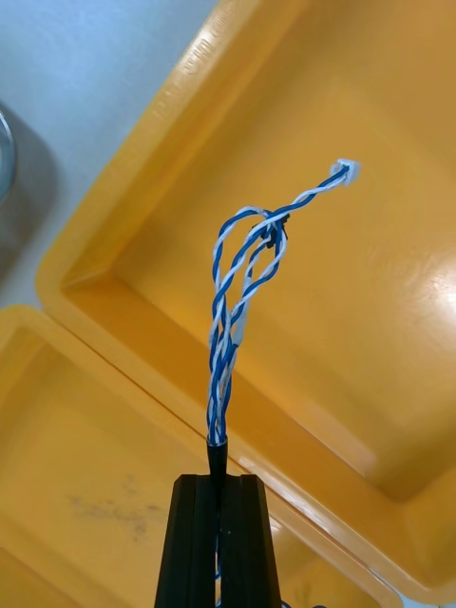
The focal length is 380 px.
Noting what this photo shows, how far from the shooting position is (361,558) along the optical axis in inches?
9.52

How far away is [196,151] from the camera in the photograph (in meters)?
0.245

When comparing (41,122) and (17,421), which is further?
(17,421)

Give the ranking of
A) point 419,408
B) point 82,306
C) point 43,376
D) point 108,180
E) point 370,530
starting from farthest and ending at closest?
point 43,376
point 419,408
point 370,530
point 82,306
point 108,180

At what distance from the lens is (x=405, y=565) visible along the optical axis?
0.804ft

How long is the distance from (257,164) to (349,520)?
0.783 feet

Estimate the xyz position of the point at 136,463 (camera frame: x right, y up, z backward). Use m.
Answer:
(-0.071, -0.136, -0.319)

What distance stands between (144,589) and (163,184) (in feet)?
1.226

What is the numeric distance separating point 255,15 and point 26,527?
17.42 inches

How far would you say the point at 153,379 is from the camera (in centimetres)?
22.3

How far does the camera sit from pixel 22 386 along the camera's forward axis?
0.311 metres

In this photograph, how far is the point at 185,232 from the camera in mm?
261

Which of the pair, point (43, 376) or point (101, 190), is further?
point (43, 376)

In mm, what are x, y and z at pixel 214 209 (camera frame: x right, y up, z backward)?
(-4, 64, -254)

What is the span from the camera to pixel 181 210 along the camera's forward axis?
0.257m

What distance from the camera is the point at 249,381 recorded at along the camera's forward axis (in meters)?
0.286

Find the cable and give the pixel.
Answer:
(237,294)

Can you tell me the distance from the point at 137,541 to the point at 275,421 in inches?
7.54
